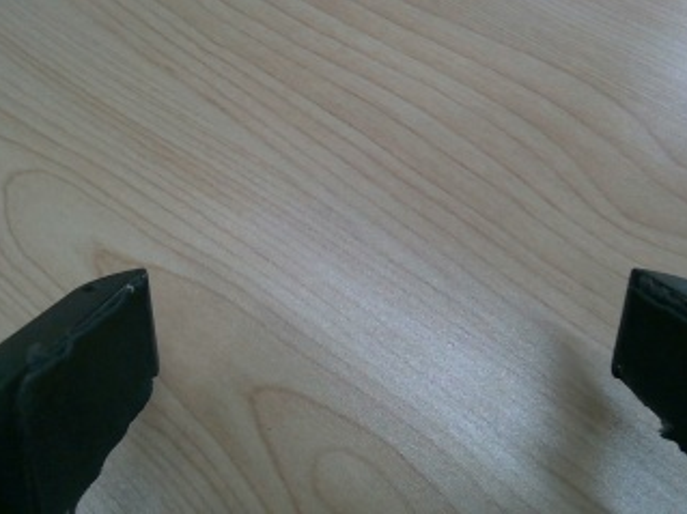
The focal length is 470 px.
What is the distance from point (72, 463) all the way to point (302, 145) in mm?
99

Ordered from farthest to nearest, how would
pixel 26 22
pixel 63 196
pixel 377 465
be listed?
pixel 26 22 > pixel 63 196 > pixel 377 465

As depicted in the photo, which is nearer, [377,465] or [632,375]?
[632,375]

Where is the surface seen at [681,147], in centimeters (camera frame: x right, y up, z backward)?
(9.6, 3.1, -13.2)

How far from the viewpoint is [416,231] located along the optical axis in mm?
123

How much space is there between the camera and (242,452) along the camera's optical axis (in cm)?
10.1

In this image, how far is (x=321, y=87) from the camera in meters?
0.15

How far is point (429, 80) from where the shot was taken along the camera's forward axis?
148 mm

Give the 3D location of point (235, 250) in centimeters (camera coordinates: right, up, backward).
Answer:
(-2.8, 0.2, -12.3)

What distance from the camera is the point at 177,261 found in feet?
0.40

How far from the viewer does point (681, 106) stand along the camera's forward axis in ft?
0.46

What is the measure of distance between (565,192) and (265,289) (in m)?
0.08

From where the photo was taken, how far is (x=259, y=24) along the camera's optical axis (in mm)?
163

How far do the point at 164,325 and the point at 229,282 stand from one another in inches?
0.73

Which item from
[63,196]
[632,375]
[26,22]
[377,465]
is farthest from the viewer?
[26,22]

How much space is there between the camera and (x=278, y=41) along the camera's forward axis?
0.519 feet

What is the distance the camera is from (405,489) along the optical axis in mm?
96

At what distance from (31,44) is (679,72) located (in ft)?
0.71

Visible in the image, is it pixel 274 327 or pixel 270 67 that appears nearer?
pixel 274 327

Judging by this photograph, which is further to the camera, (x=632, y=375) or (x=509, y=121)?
(x=509, y=121)

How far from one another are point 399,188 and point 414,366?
50 mm

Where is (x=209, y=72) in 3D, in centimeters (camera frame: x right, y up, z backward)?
(-4.4, 6.1, -15.3)

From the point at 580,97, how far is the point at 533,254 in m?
0.06
